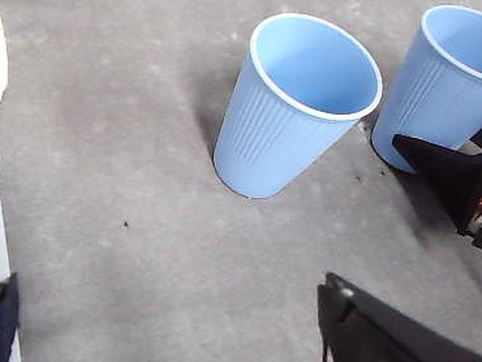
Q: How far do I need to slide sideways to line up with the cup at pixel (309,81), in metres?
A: Right: 0.093 metres
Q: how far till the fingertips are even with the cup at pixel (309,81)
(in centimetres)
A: ~27.8 centimetres
